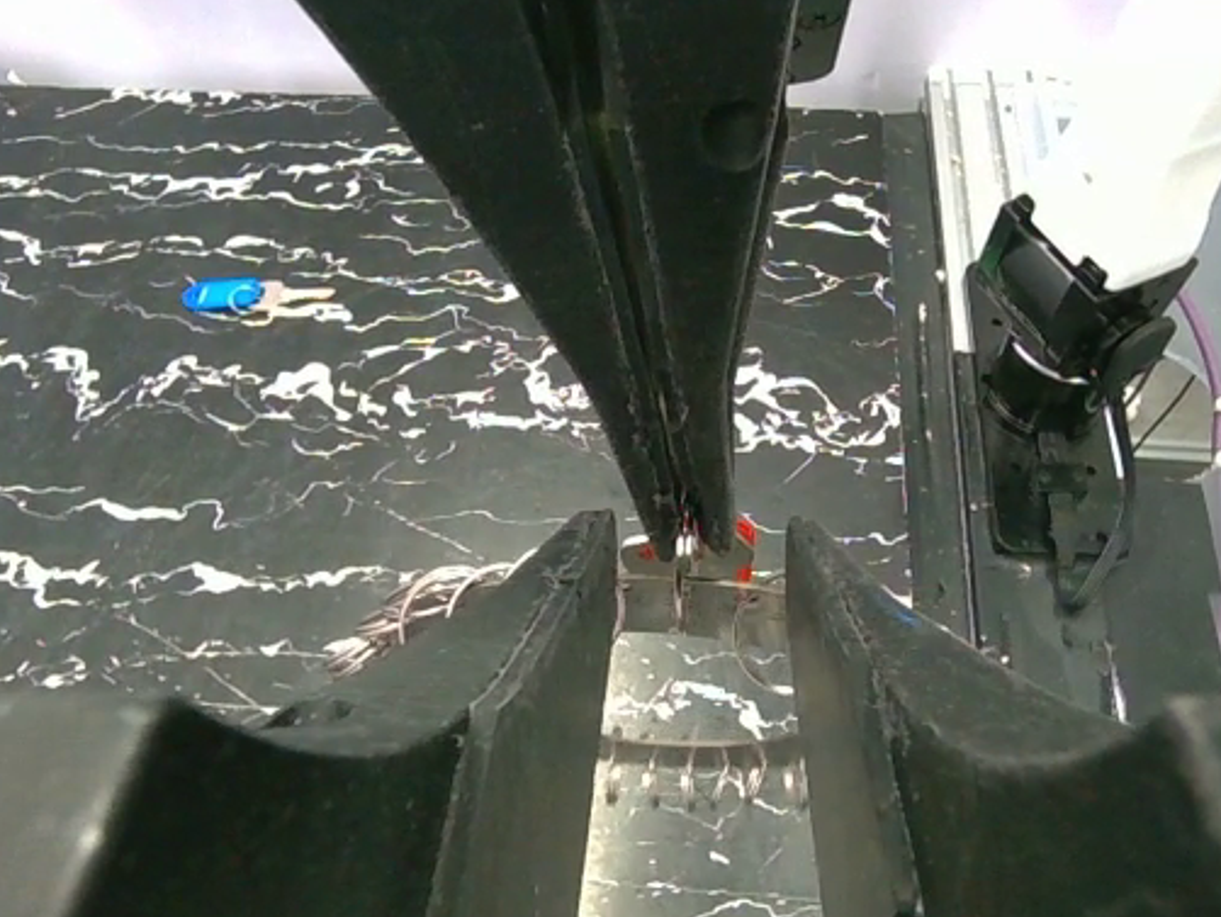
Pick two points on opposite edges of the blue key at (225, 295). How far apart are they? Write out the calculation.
Physical span ~ 5.1 cm
Edge pixels: (183, 295), (261, 295)
Span in pixels = 261 - 183 = 78 px
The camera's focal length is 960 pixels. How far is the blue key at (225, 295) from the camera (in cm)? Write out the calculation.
Distance = focal length * physical span / span in pixels = 960 * 5.1 / 78 = 62.8 cm
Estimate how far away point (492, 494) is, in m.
0.517
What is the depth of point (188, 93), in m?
0.705
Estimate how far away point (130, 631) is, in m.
0.475
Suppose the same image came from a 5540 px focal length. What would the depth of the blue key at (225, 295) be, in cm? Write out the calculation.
Distance = focal length * physical span / span in pixels = 5540 * 5.1 / 78 = 362.2 cm
